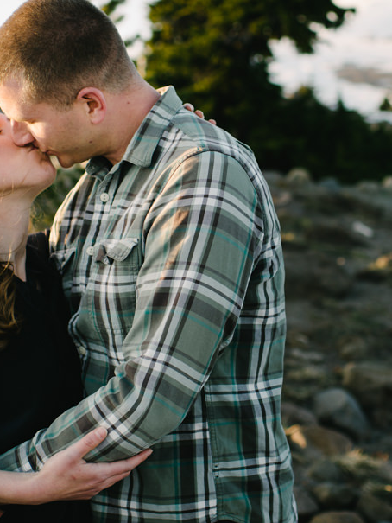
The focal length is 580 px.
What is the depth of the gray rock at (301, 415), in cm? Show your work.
Edge pixels: (281, 417), (316, 417)
Physical span ≈ 30.6 cm
Apparent span = 316 - 281 = 35 px
Distance = focal length × physical span / apparent span = 580 × 30.6 / 35 = 507.1 cm
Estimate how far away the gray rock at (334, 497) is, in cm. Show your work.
Edge pixels: (311, 492), (357, 492)
Physical span ≈ 32.5 cm
Apparent span = 357 - 311 = 46 px
Distance = focal length × physical span / apparent span = 580 × 32.5 / 46 = 409.8 cm
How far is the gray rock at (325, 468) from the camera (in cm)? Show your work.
Edge pixels: (306, 473), (344, 473)
Physical span ≈ 28.6 cm
Apparent span = 344 - 306 = 38 px
Distance = focal length × physical span / apparent span = 580 × 28.6 / 38 = 436.5 cm
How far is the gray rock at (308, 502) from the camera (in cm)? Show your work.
Edge pixels: (299, 484), (306, 519)
Physical span ≈ 24.2 cm
Apparent span = √((306 - 299)² + (519 - 484)²) = 36 px
Distance = focal length × physical span / apparent span = 580 × 24.2 / 36 = 389.9 cm
